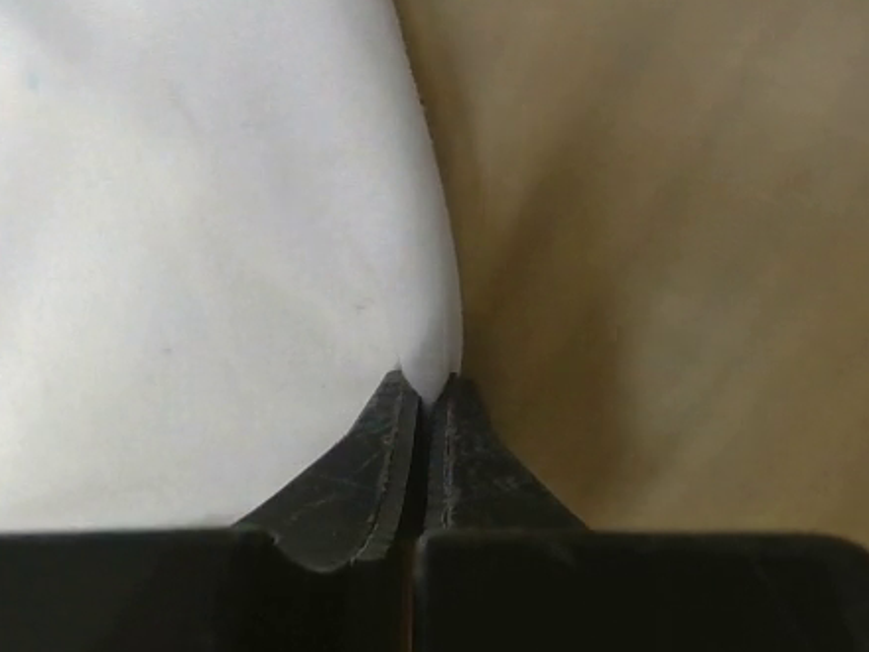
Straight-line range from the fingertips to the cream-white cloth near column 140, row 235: 6.3 centimeters.
